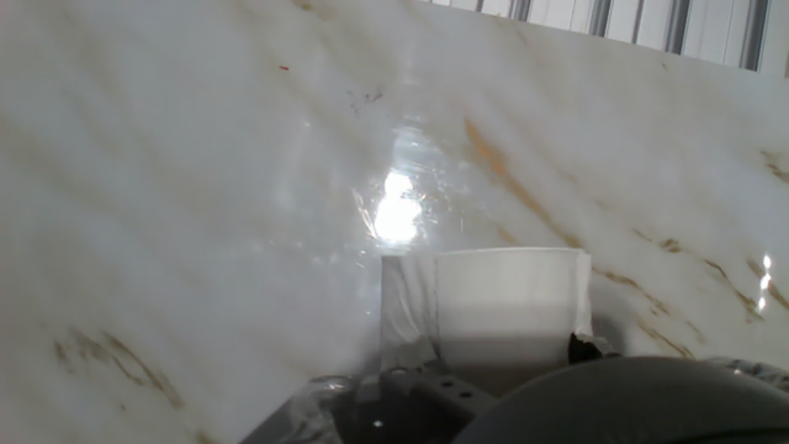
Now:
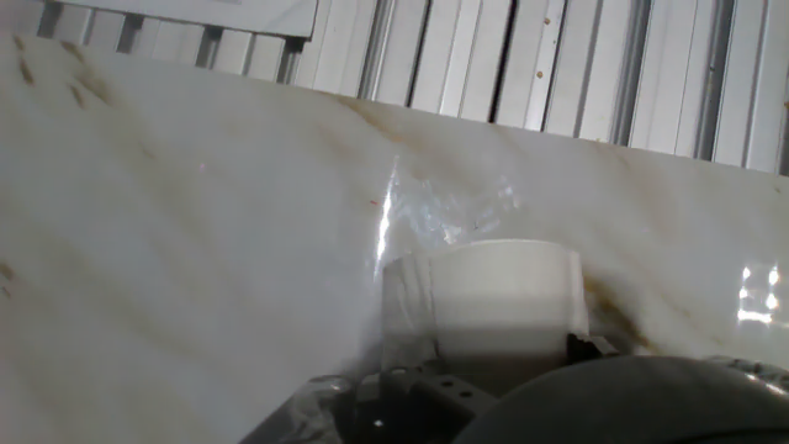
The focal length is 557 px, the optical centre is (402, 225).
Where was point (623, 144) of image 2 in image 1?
[522, 18]
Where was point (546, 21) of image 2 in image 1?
out of view
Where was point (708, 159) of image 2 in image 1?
[602, 32]
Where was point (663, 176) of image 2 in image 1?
[559, 52]
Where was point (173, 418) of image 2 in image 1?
[89, 266]
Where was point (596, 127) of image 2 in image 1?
[499, 5]
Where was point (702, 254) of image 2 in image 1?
[591, 124]
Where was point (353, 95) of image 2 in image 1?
out of view
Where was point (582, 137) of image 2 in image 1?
[484, 11]
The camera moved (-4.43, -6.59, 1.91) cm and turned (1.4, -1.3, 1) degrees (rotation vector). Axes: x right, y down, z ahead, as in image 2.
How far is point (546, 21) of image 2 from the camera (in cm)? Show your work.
Match in image 1: out of view, so can't triangulate
Depth by eye ≈ 31.0 cm
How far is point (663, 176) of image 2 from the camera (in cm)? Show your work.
Match in image 1: (559, 52)
Lens distortion: small
Without the rotation = (559, 52) rotated by (-1.4, 1.3, -1) degrees = (569, 63)
Disparity in y = 63 - 176 = -113 px
Pixels from centre = 63 - 225 = -162 px
Depth = (focal length * move down - pixels from centre * move ahead) / disparity = (557 * (-6.59) - (-162) * 1.91) / (-113) = (-3670.63 - (-309.42)) / (-113) = -3361.21 / (-113) = 29.7 cm
